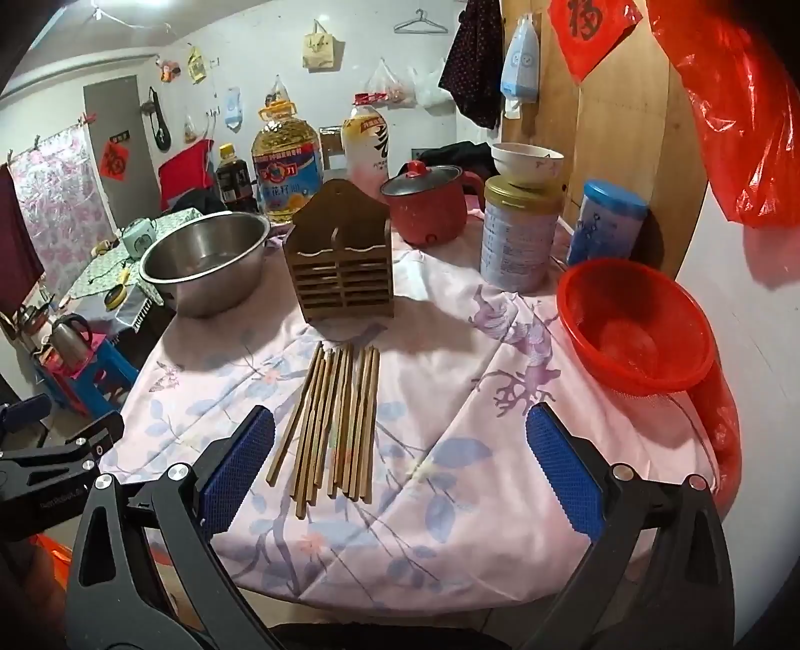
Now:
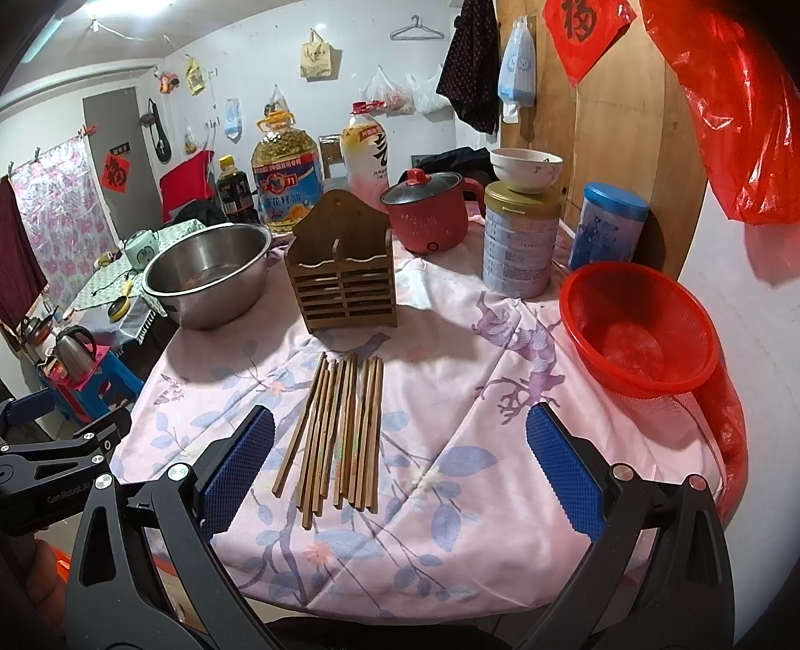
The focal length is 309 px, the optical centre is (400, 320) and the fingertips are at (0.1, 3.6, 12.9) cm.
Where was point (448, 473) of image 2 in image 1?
[443, 464]
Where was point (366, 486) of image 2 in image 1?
[360, 475]
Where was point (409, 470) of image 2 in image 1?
[404, 460]
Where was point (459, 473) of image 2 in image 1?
[454, 464]
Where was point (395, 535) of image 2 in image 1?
[388, 525]
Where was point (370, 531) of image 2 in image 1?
[364, 521]
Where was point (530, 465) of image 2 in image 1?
[525, 458]
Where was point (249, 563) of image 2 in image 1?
[242, 553]
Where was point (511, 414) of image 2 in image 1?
[507, 406]
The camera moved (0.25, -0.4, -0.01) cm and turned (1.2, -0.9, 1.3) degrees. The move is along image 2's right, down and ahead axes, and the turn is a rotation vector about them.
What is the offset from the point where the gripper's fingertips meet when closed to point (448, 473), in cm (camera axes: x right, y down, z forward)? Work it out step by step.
Match in image 1: (443, 464)
Lens distortion: too large to triangulate
Estimated depth: about 28.7 cm
Right of the camera: about 4.9 cm
Down from the camera: about 15.8 cm
Offset = (right, down, depth) - fingertips = (4.9, 15.8, 28.7) - (0.1, 3.6, 12.9) = (4.8, 12.2, 15.8) cm
Would the fingertips close on that exact spot? no
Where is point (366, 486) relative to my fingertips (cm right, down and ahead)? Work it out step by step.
Match in image 1: (360, 475)
Lens distortion: too large to triangulate
Estimated depth: about 28.2 cm
Right of the camera: about -3.6 cm
Down from the camera: about 17.0 cm
Offset = (right, down, depth) - fingertips = (-3.6, 17.0, 28.2) - (0.1, 3.6, 12.9) = (-3.7, 13.4, 15.3) cm
Would the fingertips close on that exact spot? no
